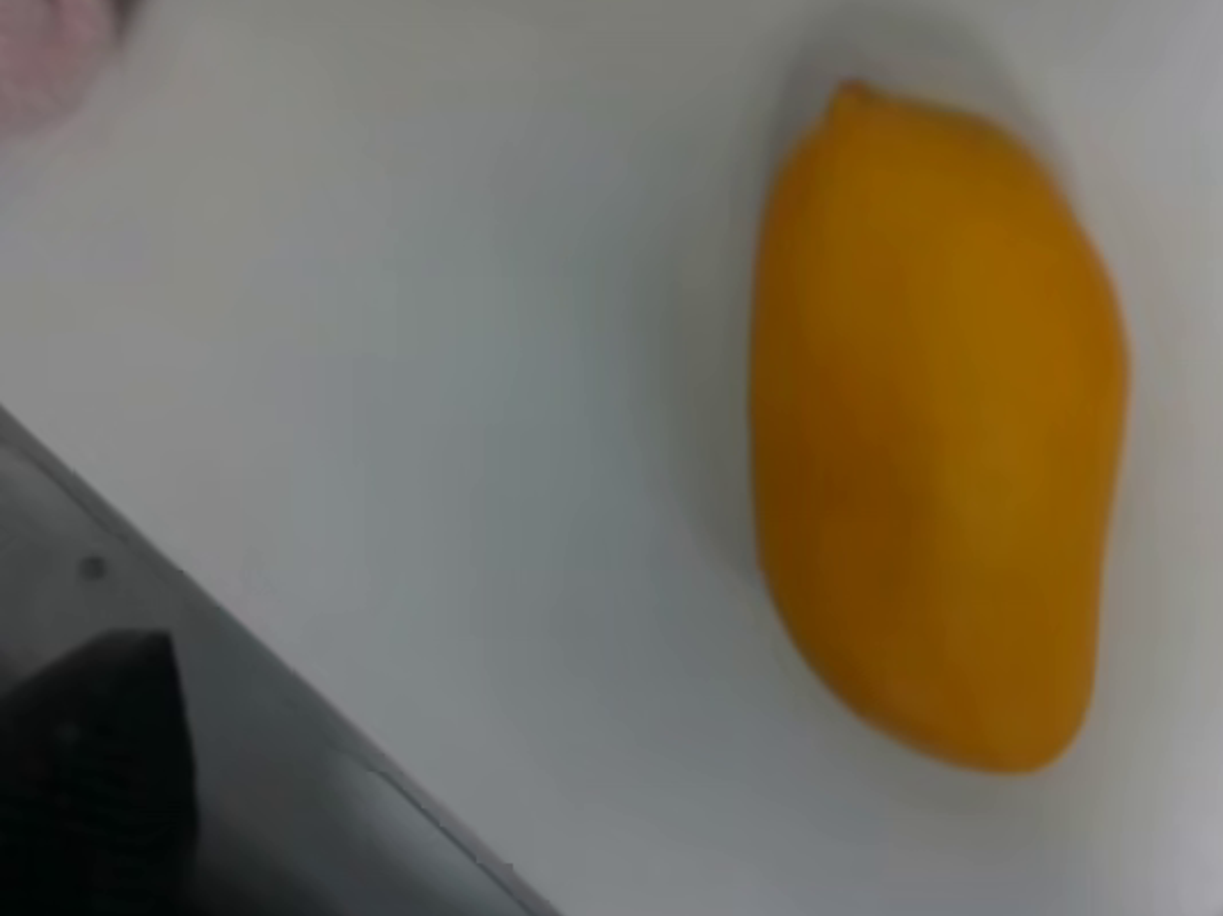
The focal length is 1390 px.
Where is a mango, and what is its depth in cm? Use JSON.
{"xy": [940, 431], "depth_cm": 23.1}
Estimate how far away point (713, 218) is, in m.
0.279
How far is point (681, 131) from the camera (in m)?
0.278
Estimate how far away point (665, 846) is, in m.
0.301
